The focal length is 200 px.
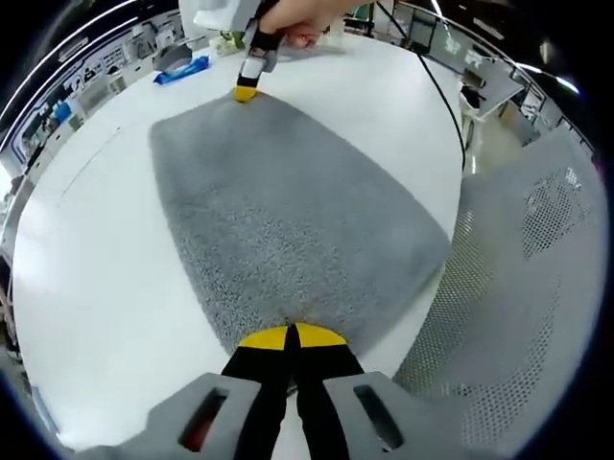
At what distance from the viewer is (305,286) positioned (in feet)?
0.412

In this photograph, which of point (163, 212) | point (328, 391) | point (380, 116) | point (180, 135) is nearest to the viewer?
point (328, 391)

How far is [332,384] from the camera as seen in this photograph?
5.6 centimetres

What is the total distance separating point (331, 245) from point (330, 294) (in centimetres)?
3.4

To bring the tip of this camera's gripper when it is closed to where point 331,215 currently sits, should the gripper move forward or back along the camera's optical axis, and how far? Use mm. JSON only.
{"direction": "forward", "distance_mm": 26}

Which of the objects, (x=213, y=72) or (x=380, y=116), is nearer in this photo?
(x=380, y=116)

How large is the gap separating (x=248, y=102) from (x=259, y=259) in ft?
0.738

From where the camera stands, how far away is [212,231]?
0.479 ft

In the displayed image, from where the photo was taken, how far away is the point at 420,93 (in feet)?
1.076

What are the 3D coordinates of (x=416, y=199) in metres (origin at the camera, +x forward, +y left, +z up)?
(0.175, -0.114, 0.033)

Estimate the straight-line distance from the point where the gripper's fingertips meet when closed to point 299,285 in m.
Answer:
0.018

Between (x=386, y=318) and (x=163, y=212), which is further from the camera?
(x=163, y=212)

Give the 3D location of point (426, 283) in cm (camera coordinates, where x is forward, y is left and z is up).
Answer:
(13.7, -10.1, -4.0)

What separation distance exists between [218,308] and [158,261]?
0.072 metres

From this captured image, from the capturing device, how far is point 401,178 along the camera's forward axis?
0.609 feet

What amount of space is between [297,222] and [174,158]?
0.170m

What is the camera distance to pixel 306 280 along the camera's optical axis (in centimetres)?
12.7

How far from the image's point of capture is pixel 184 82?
34.1 centimetres

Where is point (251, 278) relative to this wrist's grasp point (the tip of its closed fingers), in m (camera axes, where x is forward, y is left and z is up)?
(0.004, 0.029, 0.021)

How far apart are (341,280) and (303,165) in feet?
0.346

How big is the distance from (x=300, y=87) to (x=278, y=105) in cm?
10.3

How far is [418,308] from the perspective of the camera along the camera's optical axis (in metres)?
0.128

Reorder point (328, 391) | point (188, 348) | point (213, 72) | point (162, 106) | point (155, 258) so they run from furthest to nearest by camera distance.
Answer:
point (213, 72), point (162, 106), point (155, 258), point (188, 348), point (328, 391)

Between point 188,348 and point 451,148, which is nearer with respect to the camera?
point 188,348

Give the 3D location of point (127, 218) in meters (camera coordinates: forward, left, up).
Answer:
(0.157, 0.184, 0.015)

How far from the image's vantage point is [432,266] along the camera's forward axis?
5.29 inches

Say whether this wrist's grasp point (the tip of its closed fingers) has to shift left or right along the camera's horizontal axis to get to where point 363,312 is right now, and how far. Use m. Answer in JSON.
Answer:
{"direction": "right", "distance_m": 0.042}
